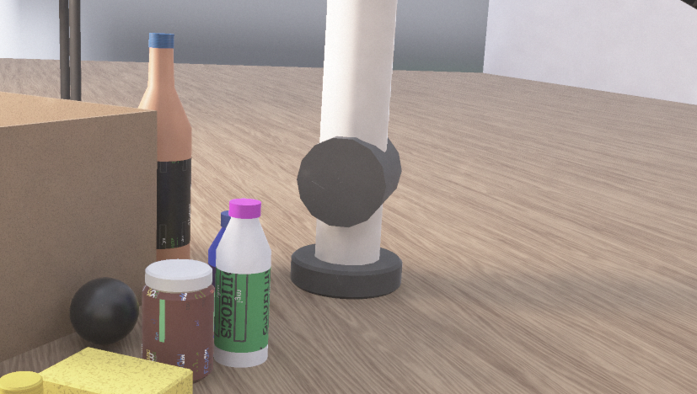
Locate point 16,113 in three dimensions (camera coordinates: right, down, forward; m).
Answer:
(-0.405, -0.102, 1.030)

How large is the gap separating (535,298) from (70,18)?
157.7 cm

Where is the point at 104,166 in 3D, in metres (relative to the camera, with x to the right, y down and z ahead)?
(-0.253, -0.032, 0.873)

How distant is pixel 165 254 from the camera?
3.435 ft

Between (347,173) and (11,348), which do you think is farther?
(347,173)

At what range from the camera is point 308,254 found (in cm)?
107.3

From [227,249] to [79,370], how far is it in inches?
6.85

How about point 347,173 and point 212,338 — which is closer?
point 212,338

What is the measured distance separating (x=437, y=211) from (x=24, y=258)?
2.829 ft

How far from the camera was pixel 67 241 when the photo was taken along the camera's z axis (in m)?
0.842

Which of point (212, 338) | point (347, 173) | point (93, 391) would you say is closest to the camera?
point (93, 391)

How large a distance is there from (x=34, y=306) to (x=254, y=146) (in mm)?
1368

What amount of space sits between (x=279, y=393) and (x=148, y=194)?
1.003ft

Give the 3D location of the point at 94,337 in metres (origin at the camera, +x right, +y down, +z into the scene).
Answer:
(-0.245, 0.136, 0.816)

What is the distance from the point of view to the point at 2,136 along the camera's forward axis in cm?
75.2

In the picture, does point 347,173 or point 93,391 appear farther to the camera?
point 347,173

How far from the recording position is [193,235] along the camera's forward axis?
50.00 inches

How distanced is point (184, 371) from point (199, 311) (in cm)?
6.9

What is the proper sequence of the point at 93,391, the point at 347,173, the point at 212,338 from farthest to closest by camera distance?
the point at 347,173 > the point at 212,338 > the point at 93,391

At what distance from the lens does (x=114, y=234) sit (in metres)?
0.901

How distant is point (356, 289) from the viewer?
101.3cm

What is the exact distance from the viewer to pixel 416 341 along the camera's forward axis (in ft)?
2.939

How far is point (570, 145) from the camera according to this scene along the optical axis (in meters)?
2.507
